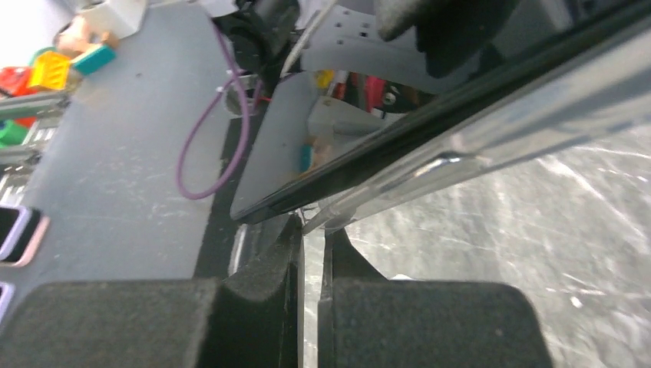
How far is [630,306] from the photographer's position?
0.256 metres

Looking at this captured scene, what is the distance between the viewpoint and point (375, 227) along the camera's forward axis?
34.4cm

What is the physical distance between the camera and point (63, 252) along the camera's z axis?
46.4cm

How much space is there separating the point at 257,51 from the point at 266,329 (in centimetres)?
34.3

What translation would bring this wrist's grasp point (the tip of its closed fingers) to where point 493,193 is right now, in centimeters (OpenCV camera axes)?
(16.3, -0.8, 17.4)

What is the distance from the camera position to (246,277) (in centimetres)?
8.1

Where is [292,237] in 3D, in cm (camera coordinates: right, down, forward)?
(-1.4, 1.9, 11.5)

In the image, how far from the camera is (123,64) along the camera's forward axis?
2.052 ft

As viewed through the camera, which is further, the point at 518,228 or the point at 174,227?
the point at 174,227

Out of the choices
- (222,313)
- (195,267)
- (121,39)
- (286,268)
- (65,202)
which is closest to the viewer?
(222,313)

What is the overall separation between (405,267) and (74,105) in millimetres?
670

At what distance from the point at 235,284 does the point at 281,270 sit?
15 millimetres

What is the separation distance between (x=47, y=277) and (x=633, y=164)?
69.7 cm

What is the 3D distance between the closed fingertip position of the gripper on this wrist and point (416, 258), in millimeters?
198

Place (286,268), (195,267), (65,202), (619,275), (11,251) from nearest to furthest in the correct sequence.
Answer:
(286,268) → (619,275) → (195,267) → (11,251) → (65,202)

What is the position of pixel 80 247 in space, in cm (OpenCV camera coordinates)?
(-34.8, 9.0, 45.8)

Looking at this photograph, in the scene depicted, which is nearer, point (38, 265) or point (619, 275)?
point (619, 275)

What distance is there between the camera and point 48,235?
48.7 centimetres

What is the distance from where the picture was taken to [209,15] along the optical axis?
0.342m

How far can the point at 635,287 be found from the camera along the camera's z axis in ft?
0.852

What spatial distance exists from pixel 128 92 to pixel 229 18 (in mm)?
357

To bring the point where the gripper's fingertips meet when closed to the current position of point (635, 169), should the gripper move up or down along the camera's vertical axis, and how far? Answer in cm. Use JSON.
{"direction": "up", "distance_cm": 3.1}

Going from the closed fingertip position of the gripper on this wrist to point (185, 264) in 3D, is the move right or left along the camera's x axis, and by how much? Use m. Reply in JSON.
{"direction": "left", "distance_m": 0.166}

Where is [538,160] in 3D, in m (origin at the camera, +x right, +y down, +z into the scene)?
(0.203, -0.021, 0.324)

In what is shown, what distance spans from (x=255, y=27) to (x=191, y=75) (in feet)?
0.865

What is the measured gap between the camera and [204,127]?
48.1cm
